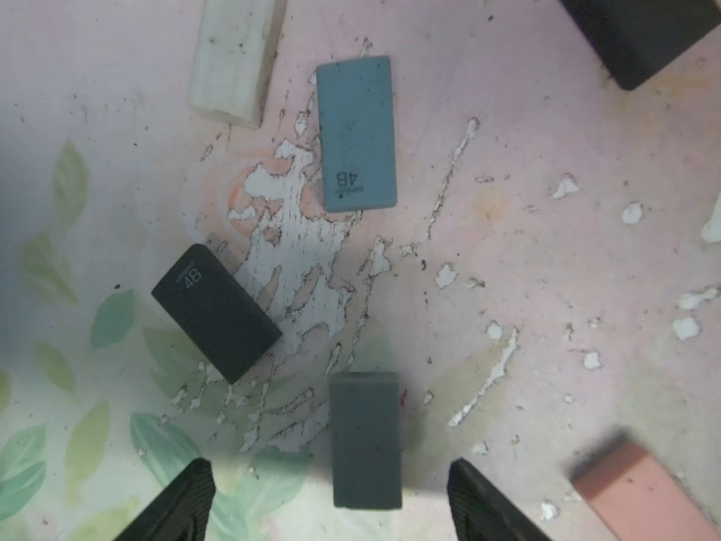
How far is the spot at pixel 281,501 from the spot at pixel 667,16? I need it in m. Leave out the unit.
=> 0.195
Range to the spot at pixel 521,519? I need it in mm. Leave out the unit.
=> 70
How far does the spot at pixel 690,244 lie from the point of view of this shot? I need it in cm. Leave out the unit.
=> 10.9
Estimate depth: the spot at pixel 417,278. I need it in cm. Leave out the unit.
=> 11.0
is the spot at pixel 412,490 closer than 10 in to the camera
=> Yes.
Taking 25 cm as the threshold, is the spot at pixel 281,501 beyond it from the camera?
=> No.
